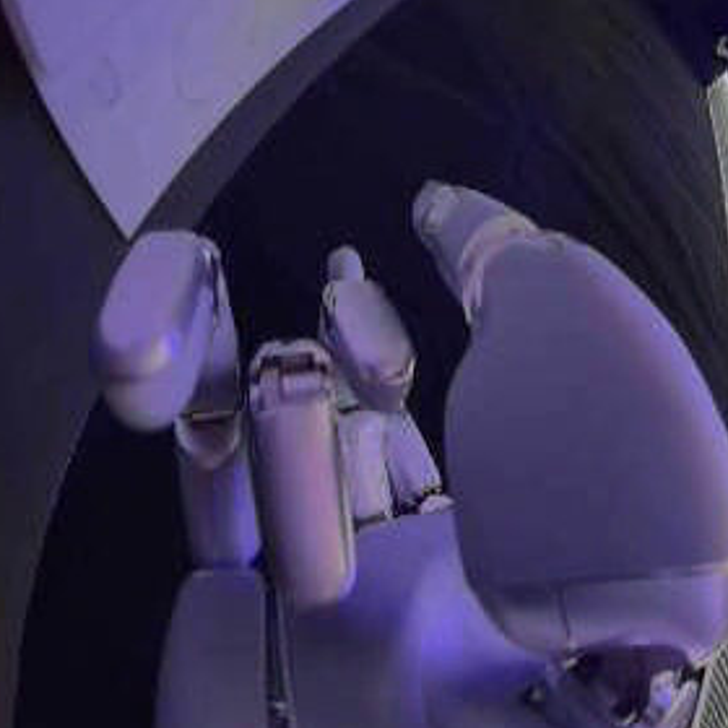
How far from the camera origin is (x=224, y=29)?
15.7 centimetres

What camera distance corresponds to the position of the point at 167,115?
163mm

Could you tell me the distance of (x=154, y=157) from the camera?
17.3 cm

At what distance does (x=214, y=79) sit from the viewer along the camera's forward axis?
0.179 metres

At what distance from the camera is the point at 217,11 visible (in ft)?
0.465

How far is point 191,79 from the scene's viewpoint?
0.161m

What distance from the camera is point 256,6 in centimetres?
16.4
